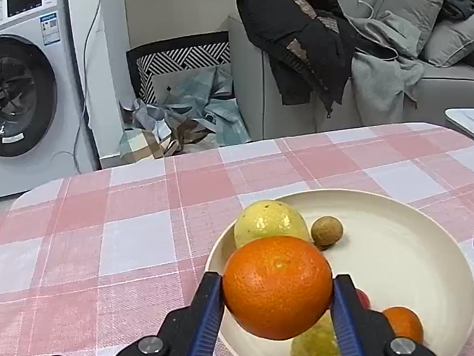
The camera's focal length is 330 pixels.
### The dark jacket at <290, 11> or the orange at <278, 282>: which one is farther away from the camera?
The dark jacket

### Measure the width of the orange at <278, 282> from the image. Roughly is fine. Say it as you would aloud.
Four centimetres

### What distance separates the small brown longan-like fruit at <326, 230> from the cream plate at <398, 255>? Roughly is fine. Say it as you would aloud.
Seven centimetres

